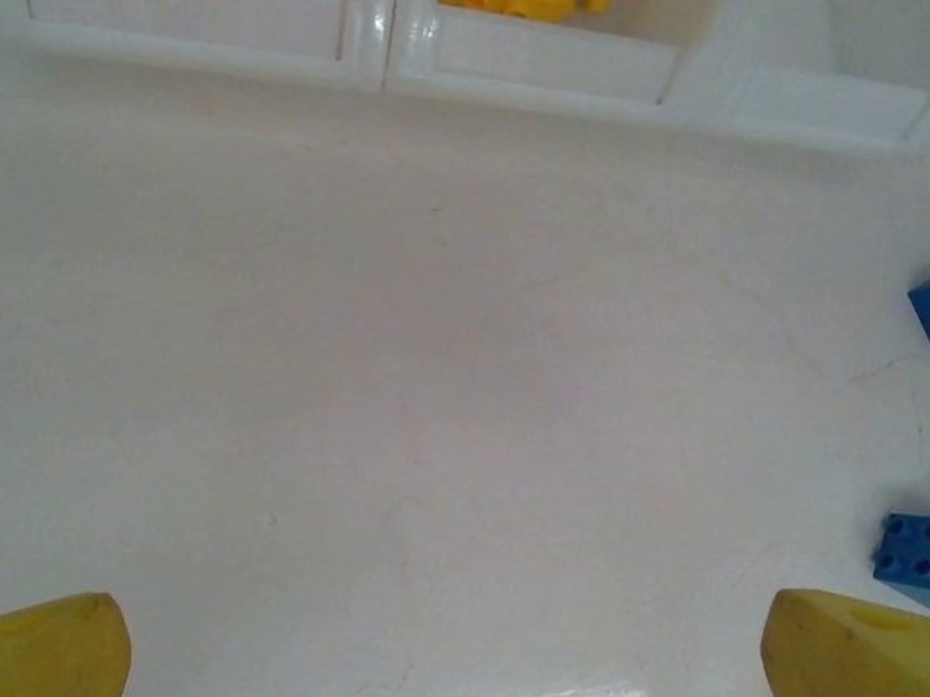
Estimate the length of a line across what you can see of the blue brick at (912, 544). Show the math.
Real size ≈ 3.4 cm
Endpoints: (912, 516), (912, 597)
Size in pixels = 597 - 516 = 81 px
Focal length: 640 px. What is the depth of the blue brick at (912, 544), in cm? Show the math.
Depth = focal length × real size / size in pixels = 640 × 3.4 / 81 = 26.9 cm
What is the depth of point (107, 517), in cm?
20.6
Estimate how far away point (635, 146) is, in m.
0.275
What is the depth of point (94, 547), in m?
0.204
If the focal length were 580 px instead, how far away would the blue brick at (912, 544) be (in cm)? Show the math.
Depth = focal length × real size / size in pixels = 580 × 3.4 / 81 = 24.3 cm
